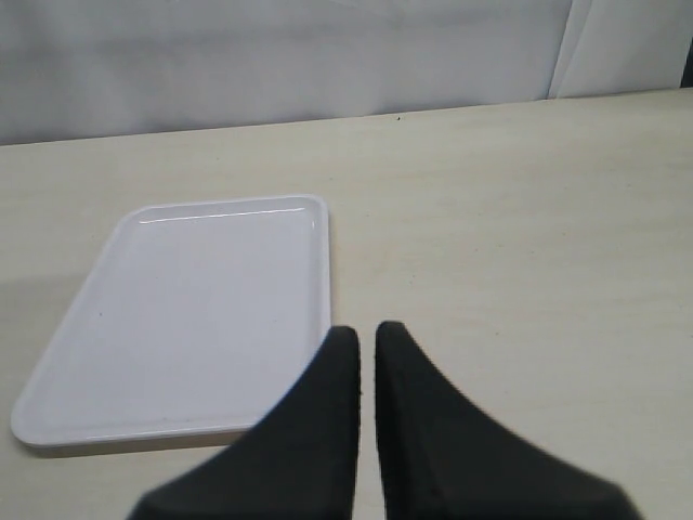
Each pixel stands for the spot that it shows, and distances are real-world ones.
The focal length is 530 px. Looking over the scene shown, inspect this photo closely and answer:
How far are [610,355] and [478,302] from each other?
9.1cm

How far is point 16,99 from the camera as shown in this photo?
0.65 meters

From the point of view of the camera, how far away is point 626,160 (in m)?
0.56

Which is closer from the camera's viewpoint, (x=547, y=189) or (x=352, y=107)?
(x=547, y=189)

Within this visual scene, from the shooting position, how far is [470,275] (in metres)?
0.42

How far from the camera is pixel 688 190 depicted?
507 millimetres

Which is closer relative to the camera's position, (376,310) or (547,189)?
(376,310)

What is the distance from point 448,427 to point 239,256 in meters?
0.39

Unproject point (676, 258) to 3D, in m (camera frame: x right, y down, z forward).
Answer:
(0.263, 0.016, 0.428)

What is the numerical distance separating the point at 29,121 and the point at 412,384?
0.72m

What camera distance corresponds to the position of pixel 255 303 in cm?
40.2

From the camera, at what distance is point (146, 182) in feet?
1.88

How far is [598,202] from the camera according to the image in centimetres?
49.8

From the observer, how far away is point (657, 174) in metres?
0.53

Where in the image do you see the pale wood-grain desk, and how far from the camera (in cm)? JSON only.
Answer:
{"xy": [519, 218], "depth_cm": 48.2}

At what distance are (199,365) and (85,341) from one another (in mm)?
91

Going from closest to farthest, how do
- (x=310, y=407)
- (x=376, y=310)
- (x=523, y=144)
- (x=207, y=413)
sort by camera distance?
(x=310, y=407) < (x=207, y=413) < (x=376, y=310) < (x=523, y=144)

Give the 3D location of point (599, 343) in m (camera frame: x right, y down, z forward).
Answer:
(0.169, 0.070, 0.358)
